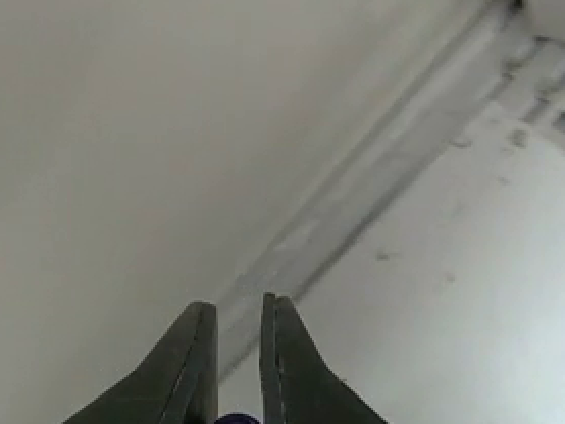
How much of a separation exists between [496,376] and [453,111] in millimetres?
169

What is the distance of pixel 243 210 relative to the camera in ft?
1.629

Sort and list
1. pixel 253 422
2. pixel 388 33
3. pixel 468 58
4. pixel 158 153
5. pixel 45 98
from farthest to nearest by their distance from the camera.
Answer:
pixel 468 58, pixel 388 33, pixel 158 153, pixel 45 98, pixel 253 422

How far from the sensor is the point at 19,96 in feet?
1.131

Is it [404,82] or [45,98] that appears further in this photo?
[404,82]

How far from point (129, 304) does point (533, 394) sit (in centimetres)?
23.6

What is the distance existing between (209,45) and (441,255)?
0.576ft

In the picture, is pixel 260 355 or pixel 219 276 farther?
pixel 219 276

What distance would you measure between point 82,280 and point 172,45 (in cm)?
14.7

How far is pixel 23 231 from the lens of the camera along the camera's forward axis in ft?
1.300

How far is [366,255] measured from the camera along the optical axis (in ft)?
1.584

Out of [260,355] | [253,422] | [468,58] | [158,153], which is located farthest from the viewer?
[468,58]

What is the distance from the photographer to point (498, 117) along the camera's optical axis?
1.534ft

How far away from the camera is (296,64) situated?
440 millimetres

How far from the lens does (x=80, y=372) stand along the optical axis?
49.9 cm

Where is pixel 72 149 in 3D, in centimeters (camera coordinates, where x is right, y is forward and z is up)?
(-10.0, 38.3, 3.0)

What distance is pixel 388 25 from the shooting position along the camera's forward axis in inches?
18.32

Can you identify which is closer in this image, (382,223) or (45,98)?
(45,98)

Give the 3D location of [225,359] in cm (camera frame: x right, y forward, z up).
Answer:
(-0.8, 11.1, -2.0)

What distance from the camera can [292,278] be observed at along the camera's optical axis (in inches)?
20.10

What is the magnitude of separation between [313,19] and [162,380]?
1.136 feet

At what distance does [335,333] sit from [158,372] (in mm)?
373

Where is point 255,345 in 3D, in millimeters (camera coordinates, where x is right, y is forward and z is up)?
(-4, 118, -19)
